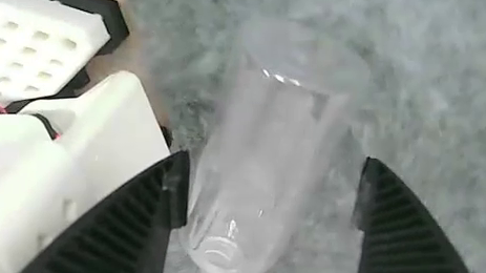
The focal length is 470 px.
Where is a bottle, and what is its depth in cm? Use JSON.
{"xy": [283, 103], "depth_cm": 17.3}
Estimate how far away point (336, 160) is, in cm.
18.5
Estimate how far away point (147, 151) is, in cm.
16.8
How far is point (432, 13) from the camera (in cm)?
15.1
